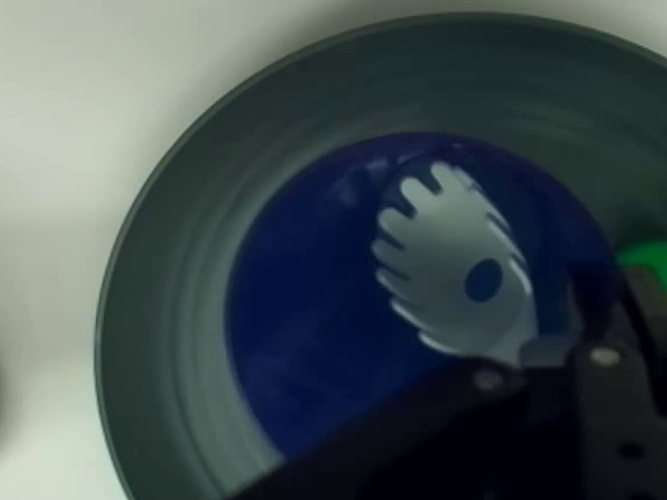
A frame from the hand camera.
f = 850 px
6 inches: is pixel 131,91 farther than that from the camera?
yes
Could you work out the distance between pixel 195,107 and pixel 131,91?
About 1 inch apart.
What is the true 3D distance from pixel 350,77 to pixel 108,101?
Roughly 4 inches.
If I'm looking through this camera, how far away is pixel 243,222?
It's roughly 12 inches from the lens.
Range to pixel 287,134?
Its depth is about 11 inches.
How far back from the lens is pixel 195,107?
Estimated at 12 inches.
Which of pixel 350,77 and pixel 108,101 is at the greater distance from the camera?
It would be pixel 108,101.
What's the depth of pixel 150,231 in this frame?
Somewhere near 11 inches.
